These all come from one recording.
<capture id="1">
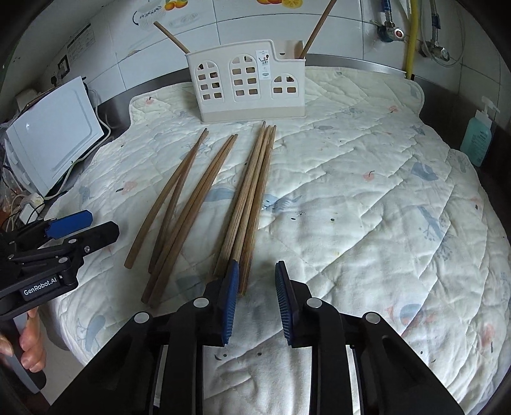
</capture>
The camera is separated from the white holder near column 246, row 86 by 26cm.
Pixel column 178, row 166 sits 23cm from the camera.
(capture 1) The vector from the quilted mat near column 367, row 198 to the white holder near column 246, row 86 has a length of 25cm.
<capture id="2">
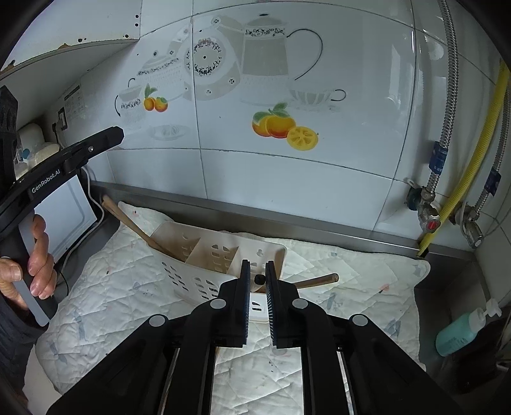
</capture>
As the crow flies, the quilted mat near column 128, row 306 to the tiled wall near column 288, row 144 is 42cm.
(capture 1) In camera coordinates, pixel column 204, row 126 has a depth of 32cm.
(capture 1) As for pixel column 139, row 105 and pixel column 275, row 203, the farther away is pixel column 139, row 105.
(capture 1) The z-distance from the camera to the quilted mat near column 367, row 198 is 16cm.
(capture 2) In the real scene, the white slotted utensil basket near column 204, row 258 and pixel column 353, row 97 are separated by 32cm, point to point.
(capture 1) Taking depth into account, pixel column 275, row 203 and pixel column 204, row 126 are 24cm apart.
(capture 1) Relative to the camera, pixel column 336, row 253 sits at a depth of 13cm.
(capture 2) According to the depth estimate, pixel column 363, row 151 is 24cm from the camera.
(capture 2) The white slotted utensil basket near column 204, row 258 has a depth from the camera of 29cm.
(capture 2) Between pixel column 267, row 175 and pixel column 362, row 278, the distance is 27cm.
